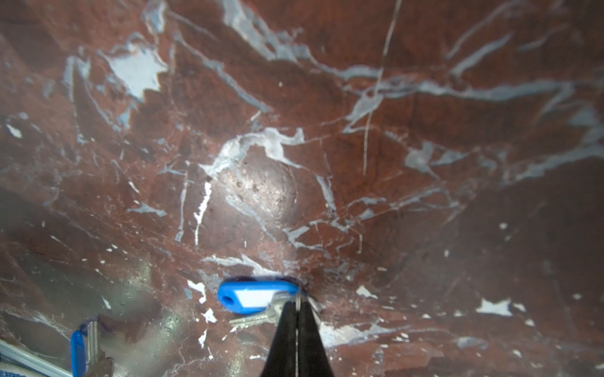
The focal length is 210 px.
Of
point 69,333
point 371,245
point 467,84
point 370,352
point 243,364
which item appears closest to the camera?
point 467,84

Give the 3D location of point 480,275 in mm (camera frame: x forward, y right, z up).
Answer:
(80, 70, -30)

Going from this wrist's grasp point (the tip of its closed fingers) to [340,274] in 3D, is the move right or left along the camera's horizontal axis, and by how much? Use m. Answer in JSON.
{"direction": "right", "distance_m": 0.019}

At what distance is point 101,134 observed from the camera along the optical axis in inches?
3.44

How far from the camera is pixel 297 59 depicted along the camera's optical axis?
0.202 ft

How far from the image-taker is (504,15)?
0.05 meters

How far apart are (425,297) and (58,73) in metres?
0.17

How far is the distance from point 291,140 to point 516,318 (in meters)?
0.11

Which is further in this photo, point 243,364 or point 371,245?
point 243,364

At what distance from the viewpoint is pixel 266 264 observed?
0.328 feet

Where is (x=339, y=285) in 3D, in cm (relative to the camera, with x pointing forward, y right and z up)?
(9.7, 2.0, -4.1)

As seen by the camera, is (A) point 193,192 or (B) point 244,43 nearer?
(B) point 244,43

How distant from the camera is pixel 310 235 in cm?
8.8

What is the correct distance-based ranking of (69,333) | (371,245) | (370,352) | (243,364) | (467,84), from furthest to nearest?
(69,333) > (243,364) > (370,352) > (371,245) > (467,84)

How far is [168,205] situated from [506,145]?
12.5cm

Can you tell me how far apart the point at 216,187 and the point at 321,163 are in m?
0.04

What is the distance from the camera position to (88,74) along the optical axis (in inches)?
3.02

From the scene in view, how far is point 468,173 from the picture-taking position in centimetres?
6.5

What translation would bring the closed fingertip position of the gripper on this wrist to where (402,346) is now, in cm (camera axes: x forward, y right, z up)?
(1.1, 5.3, -2.3)

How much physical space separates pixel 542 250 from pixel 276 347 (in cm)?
9.3

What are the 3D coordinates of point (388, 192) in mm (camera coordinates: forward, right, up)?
(73, 32, -1)

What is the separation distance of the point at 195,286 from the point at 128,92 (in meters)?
0.10

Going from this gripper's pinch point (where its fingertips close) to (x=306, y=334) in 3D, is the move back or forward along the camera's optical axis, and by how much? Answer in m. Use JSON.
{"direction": "back", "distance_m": 0.023}

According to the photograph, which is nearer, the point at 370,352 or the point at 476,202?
the point at 476,202

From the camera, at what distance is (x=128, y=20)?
66 mm

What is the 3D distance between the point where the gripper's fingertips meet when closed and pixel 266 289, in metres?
0.02

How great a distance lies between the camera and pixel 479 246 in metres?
0.07
